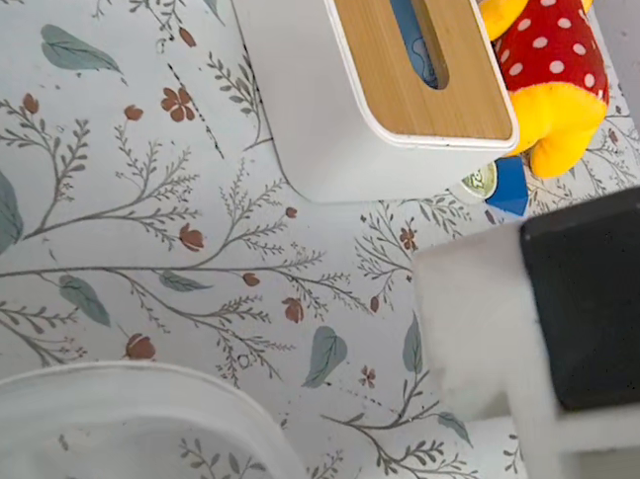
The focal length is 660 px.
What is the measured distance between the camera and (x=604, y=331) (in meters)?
0.085

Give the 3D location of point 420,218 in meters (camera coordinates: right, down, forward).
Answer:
(0.056, -0.009, 0.369)

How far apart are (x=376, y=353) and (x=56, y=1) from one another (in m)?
0.191

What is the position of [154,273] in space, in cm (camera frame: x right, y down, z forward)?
(-6.3, 1.3, 25.7)

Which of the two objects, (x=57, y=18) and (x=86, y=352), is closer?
(x=86, y=352)

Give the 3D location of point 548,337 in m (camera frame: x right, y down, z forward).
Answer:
(0.031, 0.013, 0.088)

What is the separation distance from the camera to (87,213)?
25.0cm

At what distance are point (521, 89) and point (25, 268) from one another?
12.49 inches

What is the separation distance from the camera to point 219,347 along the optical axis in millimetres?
261

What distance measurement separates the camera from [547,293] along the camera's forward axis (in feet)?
0.291

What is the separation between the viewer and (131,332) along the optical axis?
0.794 feet

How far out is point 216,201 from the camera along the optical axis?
286 mm

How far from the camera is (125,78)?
28.3 cm

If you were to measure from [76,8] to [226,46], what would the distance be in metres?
0.068

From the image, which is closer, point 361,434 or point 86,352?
point 86,352

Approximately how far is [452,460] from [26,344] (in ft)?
0.647

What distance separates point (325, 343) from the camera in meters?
0.293

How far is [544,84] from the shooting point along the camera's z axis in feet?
1.385

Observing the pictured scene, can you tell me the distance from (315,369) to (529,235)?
0.667 feet

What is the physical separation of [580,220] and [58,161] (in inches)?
8.27
